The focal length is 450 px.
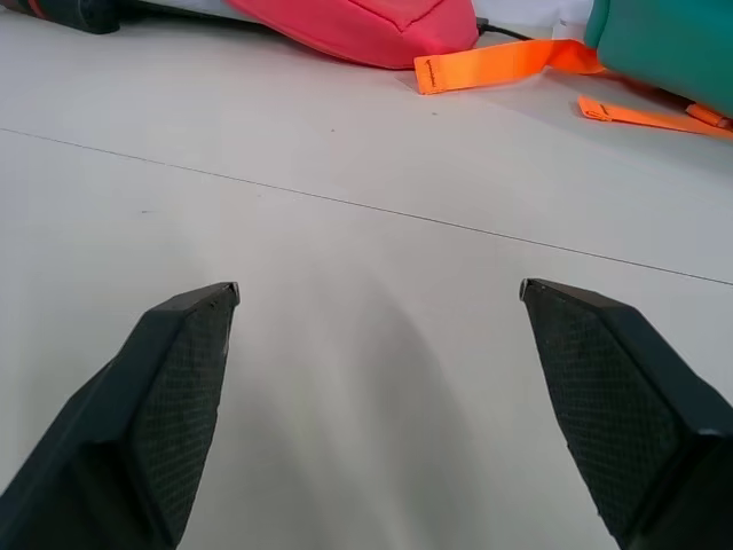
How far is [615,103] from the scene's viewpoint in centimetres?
34.6

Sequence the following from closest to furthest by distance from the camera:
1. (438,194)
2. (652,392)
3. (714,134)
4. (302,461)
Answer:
(652,392), (302,461), (438,194), (714,134)

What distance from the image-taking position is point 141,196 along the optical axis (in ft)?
0.658

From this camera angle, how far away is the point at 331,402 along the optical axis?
130 mm

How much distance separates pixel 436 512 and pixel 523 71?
0.357 meters

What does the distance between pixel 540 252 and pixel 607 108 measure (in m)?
0.205

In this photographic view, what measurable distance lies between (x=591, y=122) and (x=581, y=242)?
165mm

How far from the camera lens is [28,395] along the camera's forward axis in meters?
0.123

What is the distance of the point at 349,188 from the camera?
21.7 cm

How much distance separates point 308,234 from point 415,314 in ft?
0.195

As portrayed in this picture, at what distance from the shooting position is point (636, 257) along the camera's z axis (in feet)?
0.635

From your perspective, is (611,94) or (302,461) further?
(611,94)

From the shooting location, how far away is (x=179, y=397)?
68 millimetres

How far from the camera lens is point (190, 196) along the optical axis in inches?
8.00

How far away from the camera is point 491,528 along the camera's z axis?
10.6 centimetres

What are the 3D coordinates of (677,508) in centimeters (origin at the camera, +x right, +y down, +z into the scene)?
(4.1, 3.0, 5.8)

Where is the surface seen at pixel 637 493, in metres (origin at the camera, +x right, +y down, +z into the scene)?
(0.039, 0.031, 0.063)

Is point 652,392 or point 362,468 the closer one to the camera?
point 652,392

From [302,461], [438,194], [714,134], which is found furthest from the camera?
[714,134]

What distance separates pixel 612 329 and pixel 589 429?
0.71 inches

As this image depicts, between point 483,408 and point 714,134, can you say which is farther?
point 714,134

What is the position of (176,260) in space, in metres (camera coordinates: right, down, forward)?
(-0.069, -0.005, 0.171)
